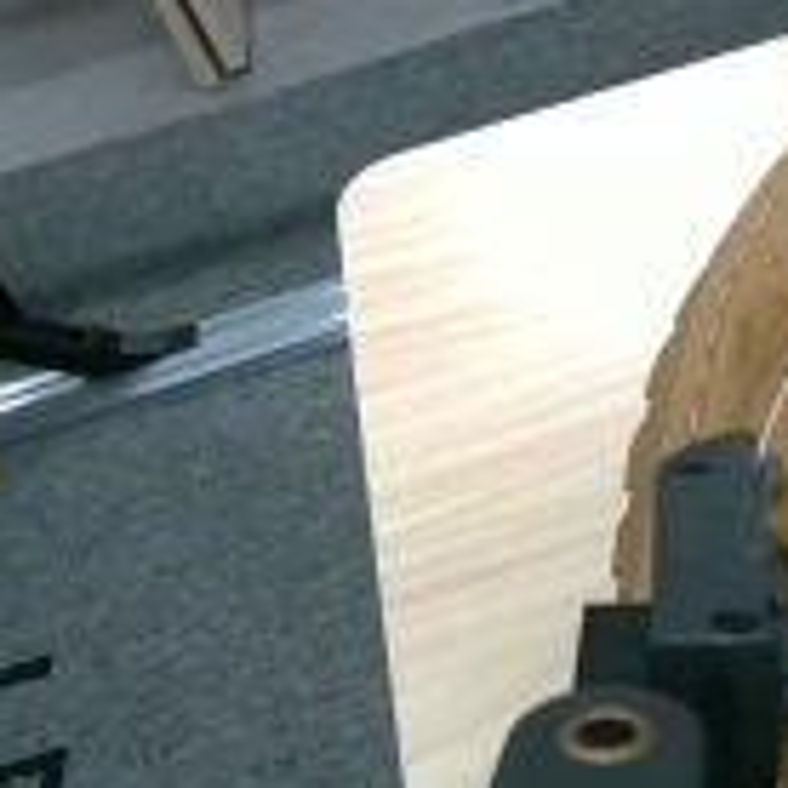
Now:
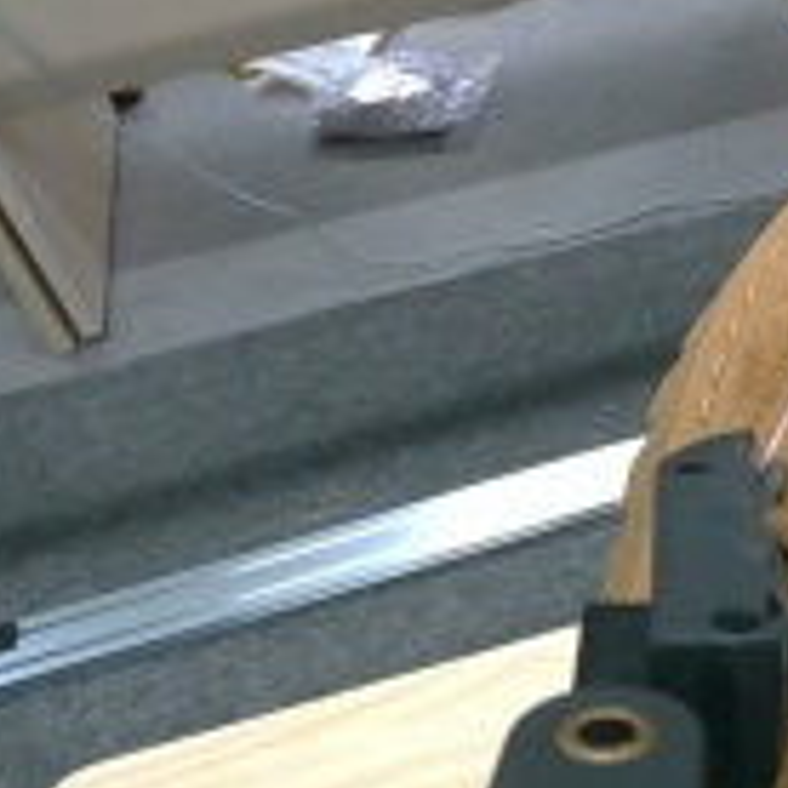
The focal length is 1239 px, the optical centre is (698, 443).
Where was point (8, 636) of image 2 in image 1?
[190, 336]
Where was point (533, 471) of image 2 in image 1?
hidden
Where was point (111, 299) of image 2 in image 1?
[251, 36]
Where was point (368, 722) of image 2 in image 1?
[672, 98]
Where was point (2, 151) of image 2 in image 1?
out of view
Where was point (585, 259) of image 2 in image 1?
out of view
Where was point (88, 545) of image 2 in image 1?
[256, 256]
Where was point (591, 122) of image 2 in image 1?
out of view
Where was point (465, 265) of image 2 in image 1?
out of view
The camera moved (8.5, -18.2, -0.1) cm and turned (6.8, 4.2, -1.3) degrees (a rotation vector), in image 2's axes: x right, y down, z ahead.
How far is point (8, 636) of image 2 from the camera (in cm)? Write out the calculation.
Match in image 1: (190, 336)
Lens distortion: small
With the camera's turn undone = (190, 336) rotated by (-6.8, -4.2, 1.3) degrees = (84, 469)
Shift in y = 469 - 636 = -167 px
Pixels from centre = 469 - 443 = 26 px
Depth = (focal length * move down - pixels from centre * move ahead) / shift = (1239 * (-18.2) - 26 * (-0.1)) / (-167) = (-22549.8 - (-2.6)) / (-167) = -22547.2 / (-167) = 135.0 cm
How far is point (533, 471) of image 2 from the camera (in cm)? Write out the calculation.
Match in image 1: hidden, so can't triangulate
Depth ~ 140.6 cm
